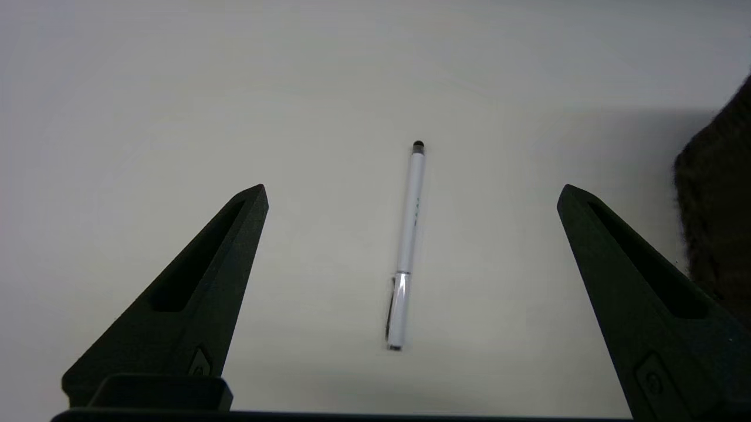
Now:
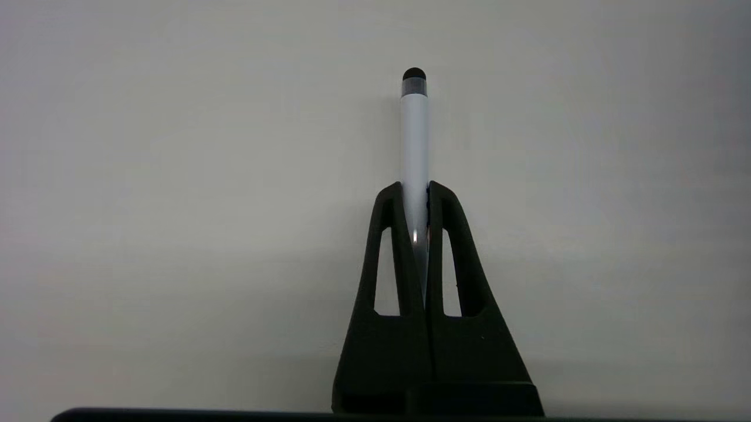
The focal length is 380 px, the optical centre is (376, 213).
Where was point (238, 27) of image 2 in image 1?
[314, 112]
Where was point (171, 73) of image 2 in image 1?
[273, 137]
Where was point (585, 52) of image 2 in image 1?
[525, 141]
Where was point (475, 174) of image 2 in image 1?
[448, 210]
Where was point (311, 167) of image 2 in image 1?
[349, 198]
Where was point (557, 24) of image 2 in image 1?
[509, 122]
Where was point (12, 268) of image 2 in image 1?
[177, 241]
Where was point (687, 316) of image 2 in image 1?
[573, 308]
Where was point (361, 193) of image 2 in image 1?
[377, 216]
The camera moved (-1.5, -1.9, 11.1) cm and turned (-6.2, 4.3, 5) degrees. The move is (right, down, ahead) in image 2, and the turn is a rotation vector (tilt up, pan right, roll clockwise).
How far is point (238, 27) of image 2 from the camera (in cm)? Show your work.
Same point in image 1: (314, 112)
Lens distortion: small
Without the rotation = (314, 112) rotated by (6.2, -4.3, -5) degrees = (271, 72)
Disparity in y = 72 - 27 = 45 px
Pixels from centre = 72 - 213 = -141 px
Depth = (focal length * move down - pixels from centre * move ahead) / disparity = (380 * (-1.9) - (-141) * 11.1) / 45 = (-722 - (-1565.1)) / 45 = 843.1 / 45 = 18.7 cm
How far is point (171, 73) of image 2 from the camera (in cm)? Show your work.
Same point in image 1: (273, 137)
Lens distortion: small
Without the rotation = (273, 137) rotated by (6.2, -4.3, -5) degrees = (230, 102)
Disparity in x = 230 - 171 = 59 px
Pixels from centre = 230 - 376 = -146 px
Depth = (focal length * move right - pixels from centre * move ahead) / disparity = (380 * (-1.5) - (-146) * 11.1) / 59 = (-570 - (-1620.6)) / 59 = 1050.6 / 59 = 17.8 cm
